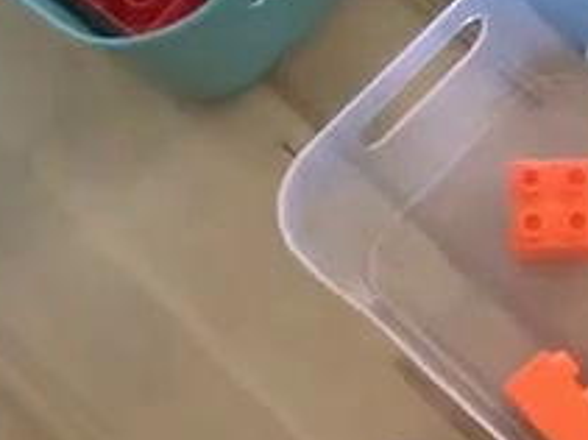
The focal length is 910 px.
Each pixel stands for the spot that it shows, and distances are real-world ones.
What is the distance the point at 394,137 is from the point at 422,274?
0.184 ft

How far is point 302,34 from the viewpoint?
0.379 m

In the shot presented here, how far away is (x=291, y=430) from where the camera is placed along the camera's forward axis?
13.48 inches

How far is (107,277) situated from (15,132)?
7.2 cm

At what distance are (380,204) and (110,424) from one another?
132 millimetres

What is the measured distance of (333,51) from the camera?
383 mm

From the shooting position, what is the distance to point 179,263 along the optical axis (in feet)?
1.218

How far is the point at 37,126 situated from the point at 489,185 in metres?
0.182

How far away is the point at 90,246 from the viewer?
381 millimetres

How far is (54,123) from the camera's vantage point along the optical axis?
1.311 feet

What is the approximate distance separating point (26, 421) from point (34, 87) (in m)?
0.134

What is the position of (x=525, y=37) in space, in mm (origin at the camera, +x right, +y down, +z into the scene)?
(91, -72, 357)

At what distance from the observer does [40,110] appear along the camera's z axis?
40.3 centimetres

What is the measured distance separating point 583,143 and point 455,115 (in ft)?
0.170

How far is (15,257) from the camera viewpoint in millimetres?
387

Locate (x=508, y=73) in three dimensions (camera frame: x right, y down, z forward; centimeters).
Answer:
(8.5, -5.8, 35.8)

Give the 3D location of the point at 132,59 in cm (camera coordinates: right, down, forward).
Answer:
(-5.1, -5.2, 33.0)

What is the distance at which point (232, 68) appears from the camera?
0.358 metres
